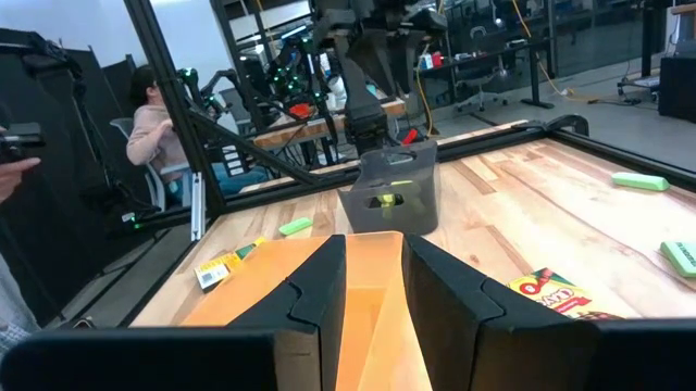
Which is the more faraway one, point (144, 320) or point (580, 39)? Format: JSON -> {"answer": "point (580, 39)"}
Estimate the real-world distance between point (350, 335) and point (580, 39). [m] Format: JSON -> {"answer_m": 5.54}
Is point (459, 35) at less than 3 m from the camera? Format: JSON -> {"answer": false}
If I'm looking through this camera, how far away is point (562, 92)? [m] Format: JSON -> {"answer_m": 4.43}
